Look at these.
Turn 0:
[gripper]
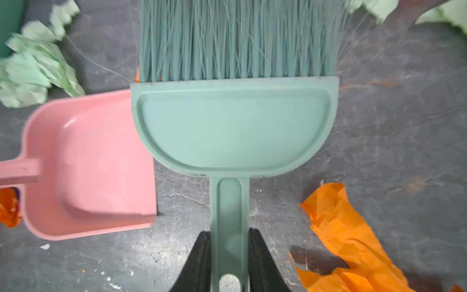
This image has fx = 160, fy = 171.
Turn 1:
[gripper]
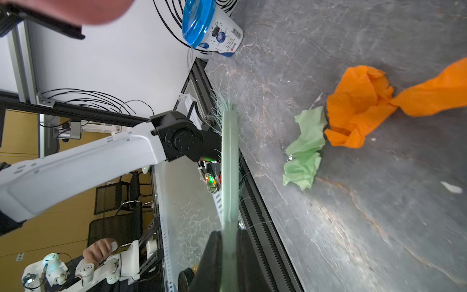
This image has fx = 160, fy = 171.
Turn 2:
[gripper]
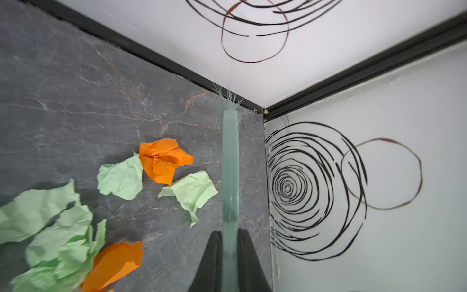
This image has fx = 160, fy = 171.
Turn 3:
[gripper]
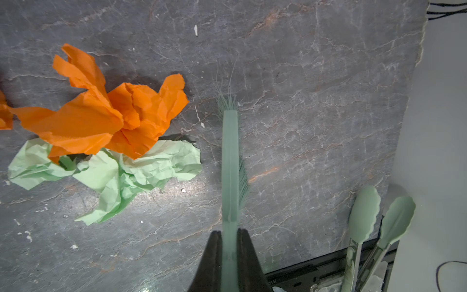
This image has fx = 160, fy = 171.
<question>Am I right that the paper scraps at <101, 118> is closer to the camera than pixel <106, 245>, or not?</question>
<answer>yes</answer>
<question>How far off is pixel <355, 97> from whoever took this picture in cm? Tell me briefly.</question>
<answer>23.6 cm, roughly.</answer>
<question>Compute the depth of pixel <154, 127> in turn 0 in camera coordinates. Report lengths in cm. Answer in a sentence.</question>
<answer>That's 10.0 cm.</answer>
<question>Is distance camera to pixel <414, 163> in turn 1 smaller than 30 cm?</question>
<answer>yes</answer>
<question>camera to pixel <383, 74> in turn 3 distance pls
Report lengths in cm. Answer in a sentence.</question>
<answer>That's 24.0 cm.</answer>
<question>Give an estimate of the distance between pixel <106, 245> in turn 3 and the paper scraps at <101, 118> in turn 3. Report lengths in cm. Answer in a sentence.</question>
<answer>It's about 14.0 cm.</answer>
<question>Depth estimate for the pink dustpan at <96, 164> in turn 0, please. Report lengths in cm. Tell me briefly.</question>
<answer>Roughly 19.9 cm.</answer>
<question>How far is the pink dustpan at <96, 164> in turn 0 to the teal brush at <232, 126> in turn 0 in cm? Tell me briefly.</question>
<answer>About 19.6 cm.</answer>
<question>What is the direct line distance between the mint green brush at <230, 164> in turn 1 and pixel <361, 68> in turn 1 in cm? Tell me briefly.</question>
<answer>~18.9 cm</answer>
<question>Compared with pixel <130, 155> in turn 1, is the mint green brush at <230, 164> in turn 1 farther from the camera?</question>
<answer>no</answer>
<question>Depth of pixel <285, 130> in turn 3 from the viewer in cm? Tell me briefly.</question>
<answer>Depth: 21.6 cm.</answer>
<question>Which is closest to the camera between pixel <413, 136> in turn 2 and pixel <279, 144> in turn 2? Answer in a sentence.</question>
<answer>Pixel <413, 136> in turn 2 is closest.</answer>
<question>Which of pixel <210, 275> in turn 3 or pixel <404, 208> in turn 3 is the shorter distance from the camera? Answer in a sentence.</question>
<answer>Pixel <210, 275> in turn 3 is closer.</answer>
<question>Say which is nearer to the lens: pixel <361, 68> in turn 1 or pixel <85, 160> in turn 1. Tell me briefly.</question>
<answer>Pixel <361, 68> in turn 1, I think.</answer>
